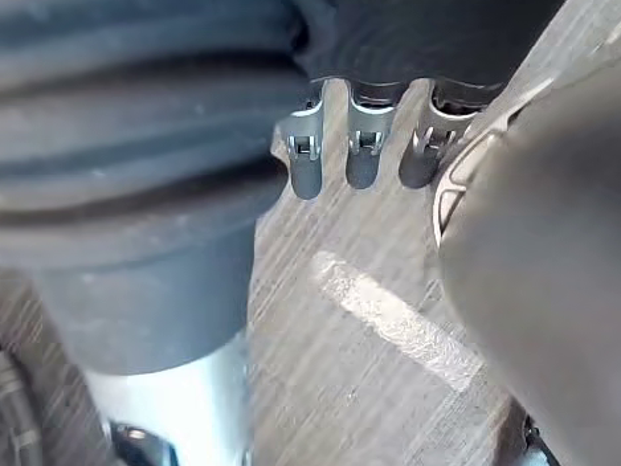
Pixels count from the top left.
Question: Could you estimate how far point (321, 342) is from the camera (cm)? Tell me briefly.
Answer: Along the camera's viewing axis, point (321, 342) is 61.5 centimetres out.

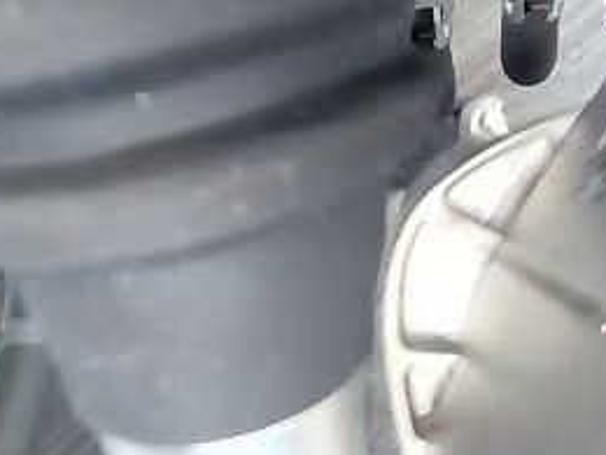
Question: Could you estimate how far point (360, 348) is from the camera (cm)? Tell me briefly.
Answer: Along the camera's viewing axis, point (360, 348) is 6.8 centimetres out.

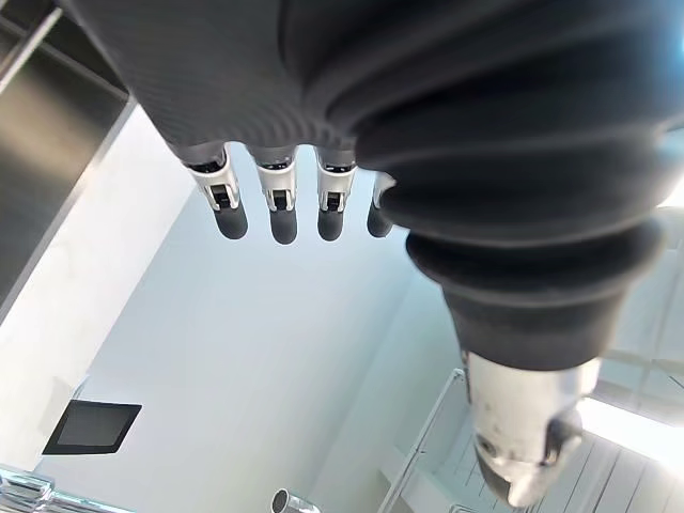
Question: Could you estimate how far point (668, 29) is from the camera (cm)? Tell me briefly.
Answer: Along the camera's viewing axis, point (668, 29) is 3.8 centimetres out.

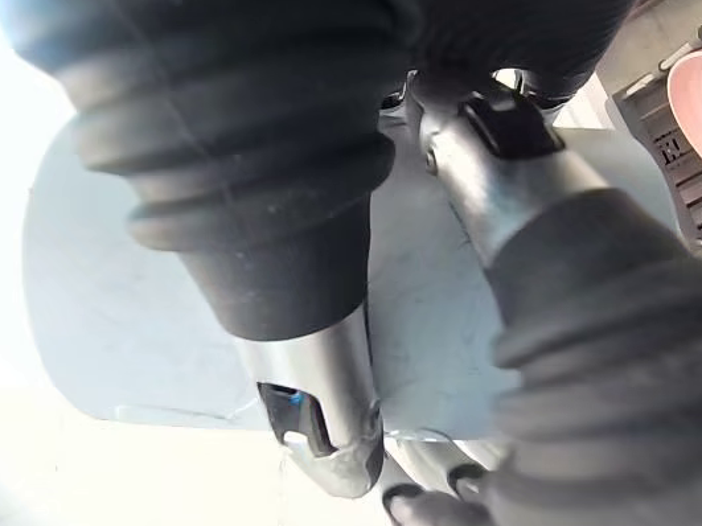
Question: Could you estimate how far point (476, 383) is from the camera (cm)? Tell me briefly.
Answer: Along the camera's viewing axis, point (476, 383) is 8.5 centimetres out.

